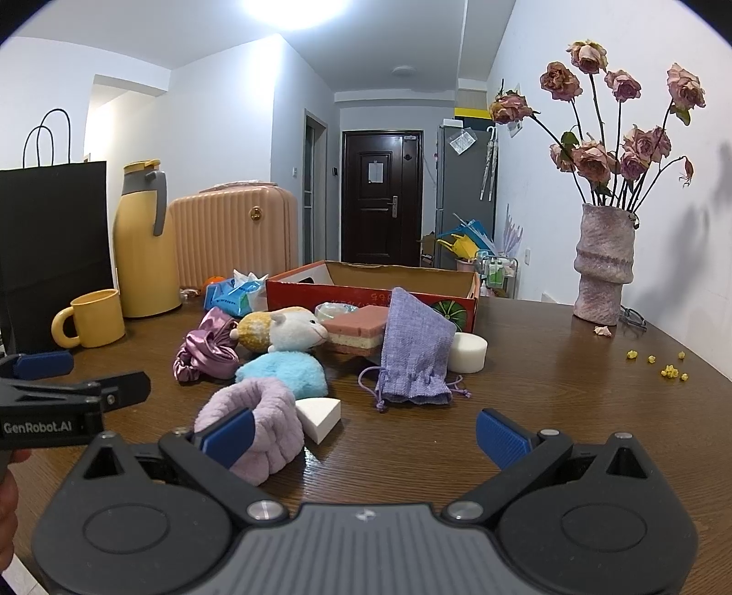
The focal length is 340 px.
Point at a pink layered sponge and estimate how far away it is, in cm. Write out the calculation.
Position in the image: (357, 333)
Endpoints: (322, 323), (384, 333)
Span in the image = √((384 - 322)² + (333 - 323)²) = 63 px
Physical span ≈ 7.0 cm
Distance from the camera = focal length × physical span / span in the image = 340 × 7.0 / 63 = 37.8 cm
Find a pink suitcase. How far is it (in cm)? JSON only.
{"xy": [242, 226], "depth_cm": 66.4}
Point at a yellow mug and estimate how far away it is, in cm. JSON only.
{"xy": [97, 311], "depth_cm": 41.9}
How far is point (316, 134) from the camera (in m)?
3.774
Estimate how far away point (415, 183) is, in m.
4.439
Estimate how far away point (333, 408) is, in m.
0.285
